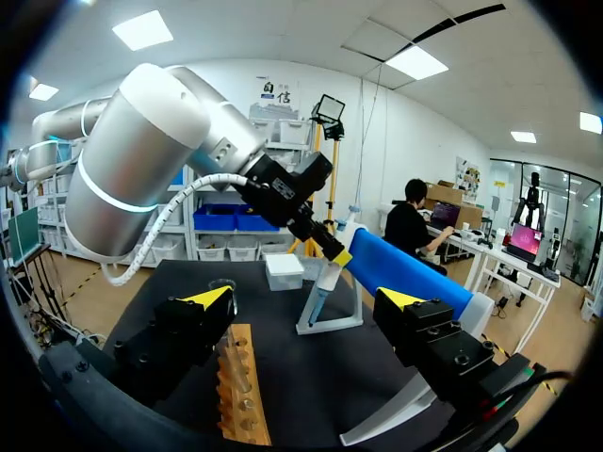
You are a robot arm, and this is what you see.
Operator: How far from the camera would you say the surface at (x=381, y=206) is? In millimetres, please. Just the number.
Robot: 2491
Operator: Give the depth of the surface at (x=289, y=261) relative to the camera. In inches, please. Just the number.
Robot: 25.0
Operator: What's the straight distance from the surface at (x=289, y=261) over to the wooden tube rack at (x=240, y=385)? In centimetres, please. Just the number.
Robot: 46.4
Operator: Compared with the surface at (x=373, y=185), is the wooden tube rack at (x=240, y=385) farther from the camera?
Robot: No.
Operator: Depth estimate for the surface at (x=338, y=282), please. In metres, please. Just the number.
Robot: 0.646
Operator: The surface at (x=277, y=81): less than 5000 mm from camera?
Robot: Yes.
